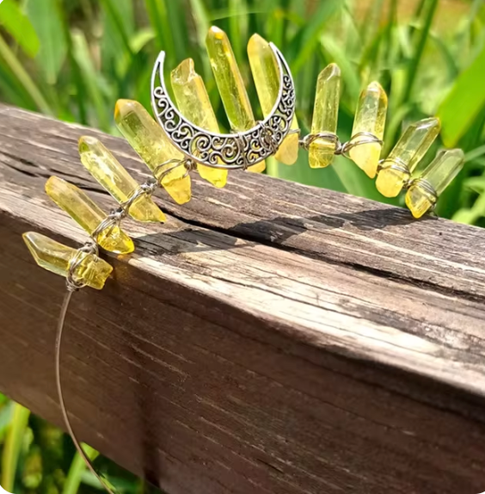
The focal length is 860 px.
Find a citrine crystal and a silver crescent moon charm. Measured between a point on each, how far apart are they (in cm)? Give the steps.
Citrine crystal: pixel (230, 84), depth ≈ 24.7 cm
Silver crescent moon charm: pixel (225, 143), depth ≈ 23.9 cm
Difference in the image plane ≈ 1.8 cm
Depth difference = 24.7 - 23.9 = 0.8 cm
Distance = √(difference in the image plane² + depth difference²) = √(1.8² + 0.8²) = 2.0 cm
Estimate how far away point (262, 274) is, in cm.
21.1
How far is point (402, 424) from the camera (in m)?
0.186
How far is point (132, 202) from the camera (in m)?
0.231
